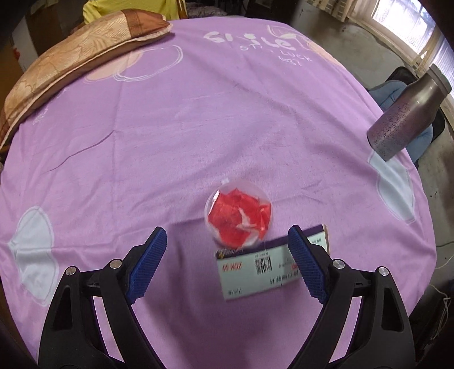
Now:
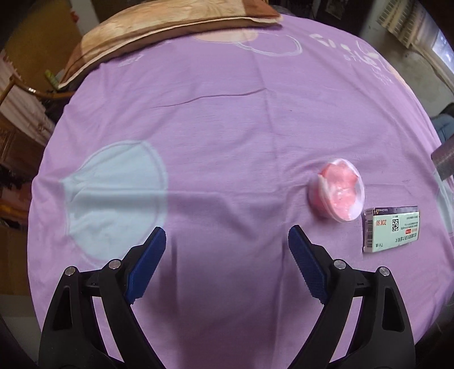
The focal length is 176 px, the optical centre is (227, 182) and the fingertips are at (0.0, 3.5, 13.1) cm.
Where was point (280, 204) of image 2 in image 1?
[113, 253]
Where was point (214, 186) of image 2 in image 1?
[75, 241]
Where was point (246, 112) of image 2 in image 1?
[98, 162]
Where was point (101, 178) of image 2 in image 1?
[25, 240]
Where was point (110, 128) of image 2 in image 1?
[26, 194]
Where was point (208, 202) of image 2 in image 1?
[71, 255]
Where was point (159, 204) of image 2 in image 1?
[52, 258]
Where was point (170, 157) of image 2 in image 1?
[54, 219]
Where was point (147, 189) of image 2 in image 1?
[44, 248]
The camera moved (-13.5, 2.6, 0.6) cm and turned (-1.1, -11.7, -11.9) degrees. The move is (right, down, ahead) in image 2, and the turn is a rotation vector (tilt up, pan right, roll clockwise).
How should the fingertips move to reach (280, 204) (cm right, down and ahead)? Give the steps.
Same point in image 1: (113, 253)
Lens distortion: too large to triangulate
Depth by eye ≈ 14.9 cm
Right of the camera ≈ 4.7 cm
Down from the camera ≈ 2.0 cm
Offset = (right, down, depth) - fingertips = (4.7, 2.0, 14.9) - (0.0, 3.5, 13.1) = (4.7, -1.5, 1.8) cm
Between the fingers? no
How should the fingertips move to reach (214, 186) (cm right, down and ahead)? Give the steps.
Same point in image 1: (75, 241)
Lens distortion: too large to triangulate
Depth by eye ≈ 15.7 cm
Right of the camera = (x - centre x) · depth / focal length = (214 - 227) · 15.7 / 176 = -1.2 cm
Down from the camera = (y - centre y) · depth / focal length = (186 - 182) · 15.7 / 176 = 0.4 cm
Offset = (right, down, depth) - fingertips = (-1.2, 0.4, 15.7) - (0.0, 3.5, 13.1) = (-1.2, -3.1, 2.6) cm
Between the fingers? no
